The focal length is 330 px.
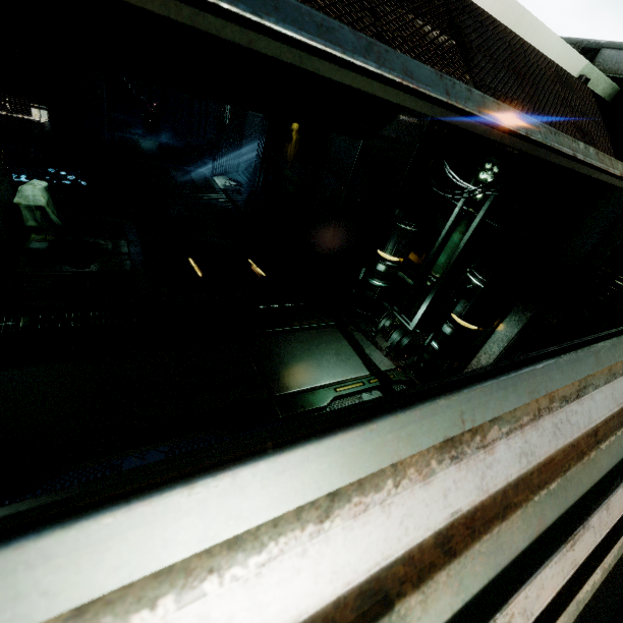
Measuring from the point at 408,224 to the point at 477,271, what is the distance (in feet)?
5.65

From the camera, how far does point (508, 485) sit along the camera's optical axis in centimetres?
68

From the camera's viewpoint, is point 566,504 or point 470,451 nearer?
point 470,451

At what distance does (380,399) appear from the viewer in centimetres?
54

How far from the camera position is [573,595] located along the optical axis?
0.77m

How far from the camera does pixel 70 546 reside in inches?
12.0

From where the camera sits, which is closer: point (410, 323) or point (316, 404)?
point (316, 404)

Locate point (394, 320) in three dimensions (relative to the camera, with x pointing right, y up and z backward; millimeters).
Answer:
(1688, -187, -6617)

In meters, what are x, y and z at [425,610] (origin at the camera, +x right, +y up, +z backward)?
(0.18, -0.49, -0.52)

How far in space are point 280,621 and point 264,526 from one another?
118 millimetres

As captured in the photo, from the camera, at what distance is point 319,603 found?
43 centimetres

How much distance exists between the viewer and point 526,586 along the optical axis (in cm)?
67

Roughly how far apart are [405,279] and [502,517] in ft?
22.2

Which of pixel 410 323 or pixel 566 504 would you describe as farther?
pixel 410 323

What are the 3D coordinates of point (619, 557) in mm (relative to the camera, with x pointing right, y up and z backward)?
(884, -707, -921)

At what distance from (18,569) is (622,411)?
149 cm

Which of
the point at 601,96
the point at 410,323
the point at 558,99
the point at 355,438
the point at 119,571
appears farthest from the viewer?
the point at 410,323

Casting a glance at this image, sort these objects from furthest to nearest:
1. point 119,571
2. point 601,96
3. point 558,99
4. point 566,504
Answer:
point 601,96
point 558,99
point 566,504
point 119,571

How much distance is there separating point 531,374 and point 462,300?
474cm

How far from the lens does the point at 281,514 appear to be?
42 cm

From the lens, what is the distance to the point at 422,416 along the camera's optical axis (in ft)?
1.87

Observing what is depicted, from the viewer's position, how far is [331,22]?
568mm

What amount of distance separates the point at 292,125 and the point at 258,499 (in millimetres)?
11864
